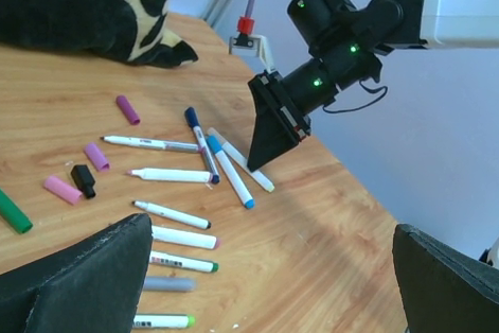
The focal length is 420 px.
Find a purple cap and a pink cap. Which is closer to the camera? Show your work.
Purple cap: pixel (96, 156), depth ≈ 40.8 cm
Pink cap: pixel (63, 190), depth ≈ 35.5 cm
Compare the depths: 35.5 < 40.8
Closer to the camera: pink cap
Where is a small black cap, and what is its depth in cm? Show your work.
Pixel: (84, 180)
Edges: (75, 164), (92, 198)
Apparent span = √((92 − 75)² + (198 − 164)²) = 38 px
True span ≈ 3.5 cm
Distance from the camera = focal length × true span ÷ apparent span = 420 × 3.5 ÷ 38 = 38.7 cm
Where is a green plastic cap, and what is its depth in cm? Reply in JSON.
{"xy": [6, 209], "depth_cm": 31.0}
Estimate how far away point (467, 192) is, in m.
0.767
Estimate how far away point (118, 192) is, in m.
0.404
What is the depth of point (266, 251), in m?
0.476
